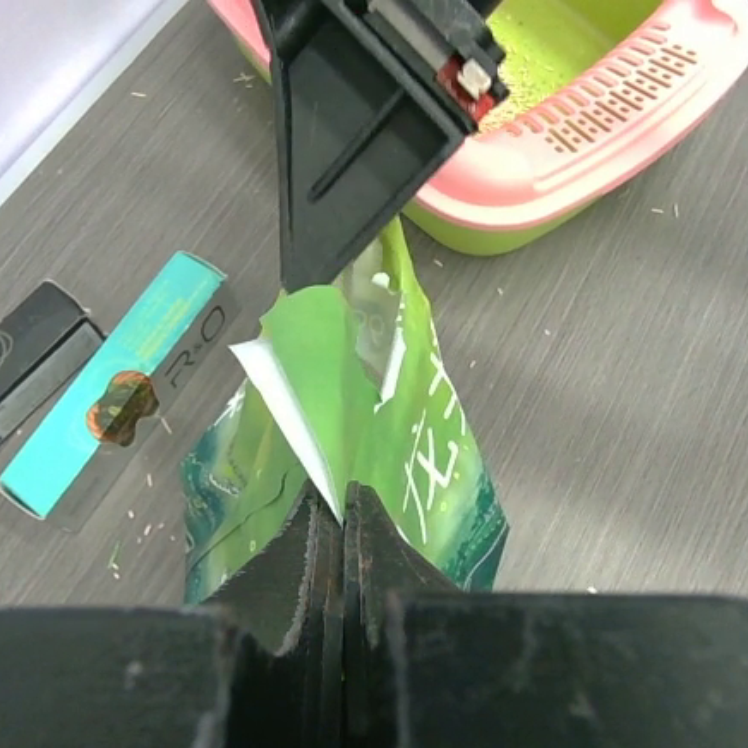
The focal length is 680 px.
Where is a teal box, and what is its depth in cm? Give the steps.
Position in the image: (71, 462)
Endpoints: (30, 514), (218, 273)
Size in pixels = √((218 − 30)² + (514 − 273)²) = 306 px
Real size ≈ 18.6 cm
Depth = focal length × real size ÷ size in pixels = 680 × 18.6 ÷ 306 = 41.3 cm
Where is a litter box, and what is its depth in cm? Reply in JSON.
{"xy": [613, 78], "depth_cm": 42.3}
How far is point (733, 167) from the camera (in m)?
0.503
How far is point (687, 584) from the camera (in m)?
0.403
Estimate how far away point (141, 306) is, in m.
0.431
